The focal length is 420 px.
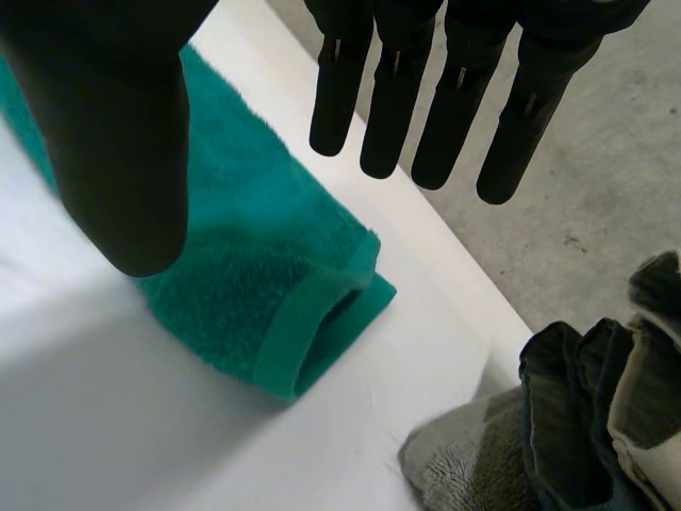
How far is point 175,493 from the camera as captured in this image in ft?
0.462

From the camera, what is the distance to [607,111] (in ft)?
1.501

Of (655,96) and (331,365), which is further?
(655,96)

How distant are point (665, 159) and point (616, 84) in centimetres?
9.5

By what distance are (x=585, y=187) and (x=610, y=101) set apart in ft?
0.312

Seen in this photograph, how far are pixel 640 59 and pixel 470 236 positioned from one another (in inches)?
10.22

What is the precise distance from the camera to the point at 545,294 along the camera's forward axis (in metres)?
0.527

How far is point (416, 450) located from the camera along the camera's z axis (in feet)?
0.705

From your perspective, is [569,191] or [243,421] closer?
[243,421]

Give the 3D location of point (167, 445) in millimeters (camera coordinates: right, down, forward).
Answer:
(-61, 70, 150)

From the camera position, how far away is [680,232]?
448mm

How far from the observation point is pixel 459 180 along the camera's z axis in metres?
0.549

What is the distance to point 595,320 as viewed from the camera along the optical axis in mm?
506

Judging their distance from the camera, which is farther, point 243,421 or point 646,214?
point 646,214

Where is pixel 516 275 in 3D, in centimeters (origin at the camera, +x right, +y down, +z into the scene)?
(23.1, 3.0, 53.8)

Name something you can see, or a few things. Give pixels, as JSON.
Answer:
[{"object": "grey cloth", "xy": [468, 468]}]

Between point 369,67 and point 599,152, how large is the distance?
307 millimetres

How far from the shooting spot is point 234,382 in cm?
18.2
